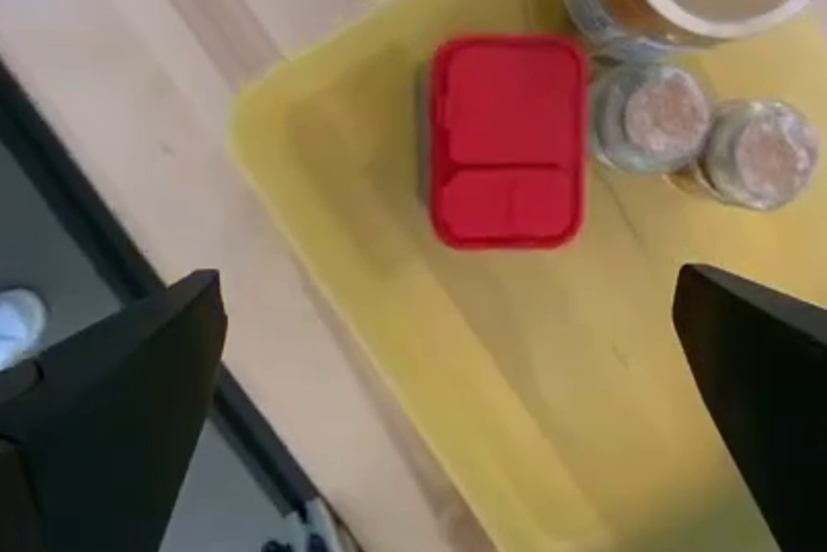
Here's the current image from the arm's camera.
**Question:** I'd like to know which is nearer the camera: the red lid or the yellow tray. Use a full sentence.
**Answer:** Between the red lid and the yellow tray, the lens is nearest to the red lid.

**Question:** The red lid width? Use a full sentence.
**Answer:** The span of the red lid from edge to edge is 0.046 metres.

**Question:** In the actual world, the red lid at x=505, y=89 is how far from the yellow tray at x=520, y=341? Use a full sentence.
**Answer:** The distance from the red lid at x=505, y=89 to the yellow tray at x=520, y=341 is 0.136 metres.

